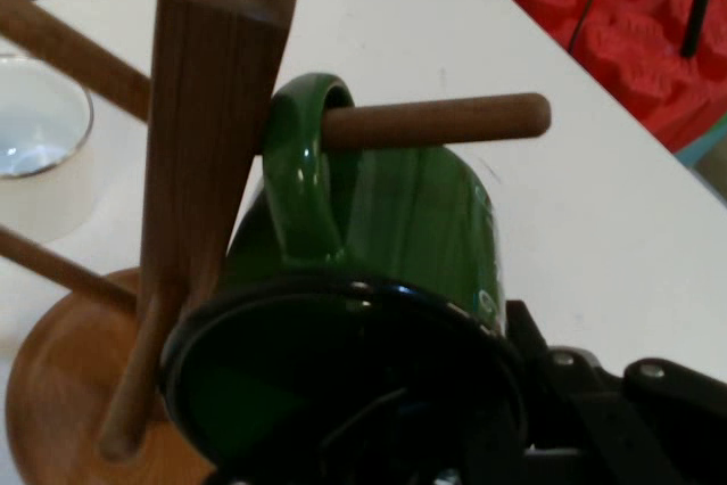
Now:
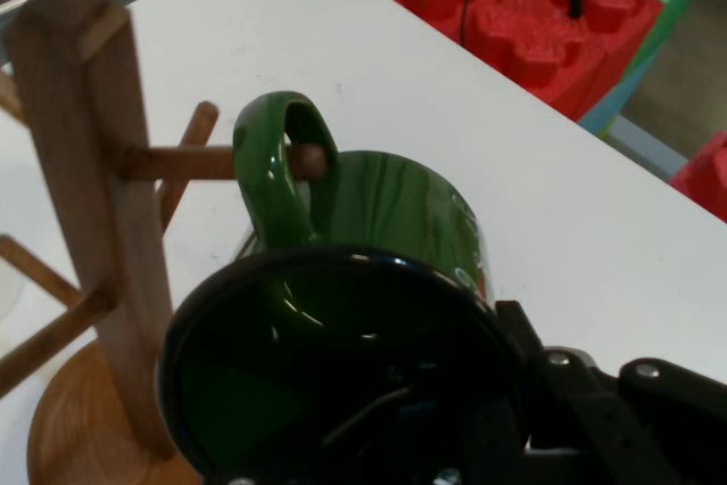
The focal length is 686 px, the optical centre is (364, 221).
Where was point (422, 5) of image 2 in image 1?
[532, 12]
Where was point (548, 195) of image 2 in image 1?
[641, 229]
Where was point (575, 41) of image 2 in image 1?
[682, 80]
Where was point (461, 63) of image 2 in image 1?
[570, 76]
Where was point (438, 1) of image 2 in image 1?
[549, 11]
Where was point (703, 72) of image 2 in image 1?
out of view
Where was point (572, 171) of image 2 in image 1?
[669, 210]
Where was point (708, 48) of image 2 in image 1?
out of view
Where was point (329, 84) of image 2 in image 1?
[432, 70]
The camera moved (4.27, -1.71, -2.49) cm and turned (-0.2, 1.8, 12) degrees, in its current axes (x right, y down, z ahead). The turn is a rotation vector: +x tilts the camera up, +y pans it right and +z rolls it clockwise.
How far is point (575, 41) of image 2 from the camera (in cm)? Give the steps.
Match in image 1: (682, 80)
Lens distortion: small
Corrected for the turn = (682, 80) rotated by (0.2, -1.8, -12) degrees = (621, 19)
Shift in x = 621 - 575 = 46 px
Pixels from centre = 621 - 364 = 257 px
Depth = (focal length · move right - pixels from centre · move ahead) / shift = (686 · 4.27 - 257 · (-2.49)) / 46 = (2929.22 - (-639.93)) / 46 = 3569.15 / 46 = 77.6 cm
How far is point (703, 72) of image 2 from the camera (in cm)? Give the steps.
Match in image 1: out of view, so can't triangulate
Depth ≈ 159.9 cm
